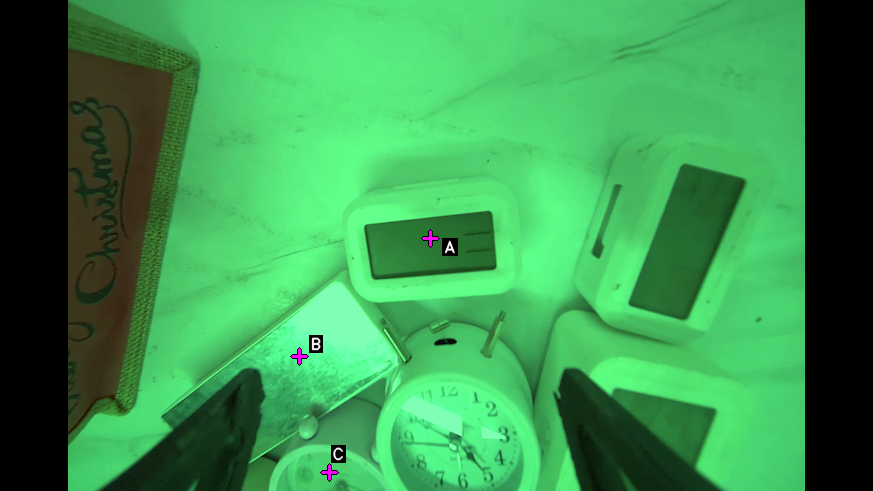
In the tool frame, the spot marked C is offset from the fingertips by 5.1 centimeters to the left, 13.7 centimeters down and 4.5 centimeters forward.
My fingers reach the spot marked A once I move 1.0 centimeters to the right, 0.5 centimeters up and 7.4 centimeters forward.
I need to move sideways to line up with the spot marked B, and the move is 6.6 centimeters to the left.
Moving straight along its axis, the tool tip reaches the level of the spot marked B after 6.8 centimeters.
